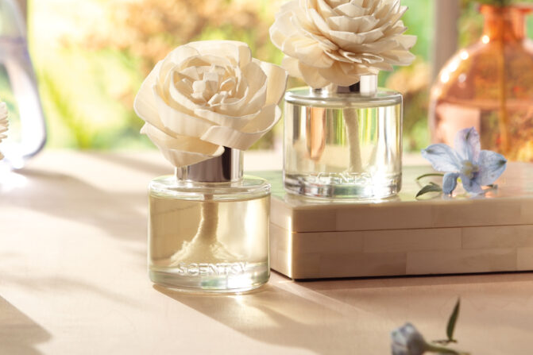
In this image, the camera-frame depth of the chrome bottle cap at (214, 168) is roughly 0.775 m.
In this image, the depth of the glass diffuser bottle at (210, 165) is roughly 0.774 m.
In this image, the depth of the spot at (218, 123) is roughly 0.750 m.
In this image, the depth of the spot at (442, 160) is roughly 0.844 m.
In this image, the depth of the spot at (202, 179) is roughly 0.778 m.
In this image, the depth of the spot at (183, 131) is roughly 0.757 m.
